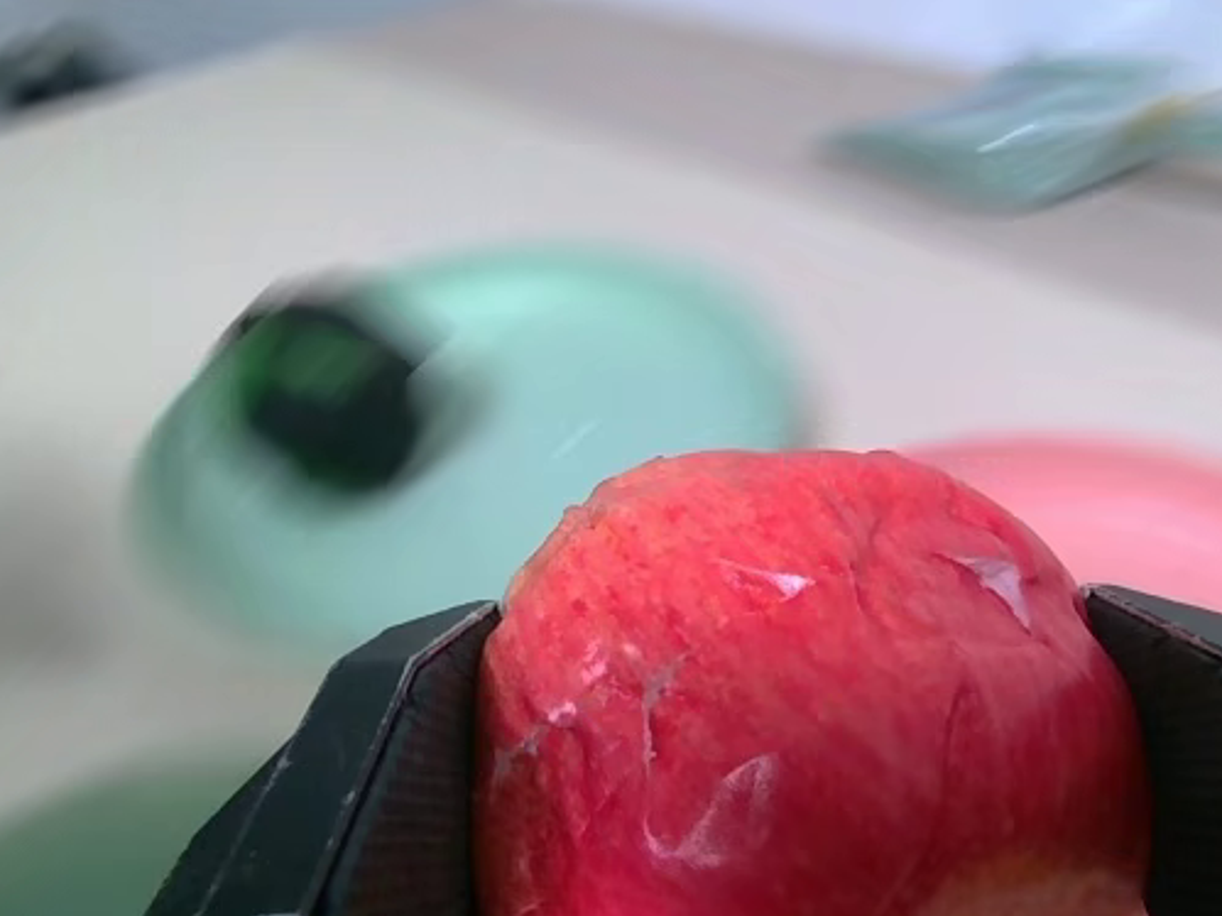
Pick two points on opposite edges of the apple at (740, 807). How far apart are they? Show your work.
Physical size ~ 5.7 cm
Edges: (476, 807), (1147, 807)
Size in pixels = 1147 - 476 = 671 px
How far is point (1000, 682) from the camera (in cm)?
7.6
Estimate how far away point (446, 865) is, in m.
0.077
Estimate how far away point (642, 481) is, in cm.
9.5
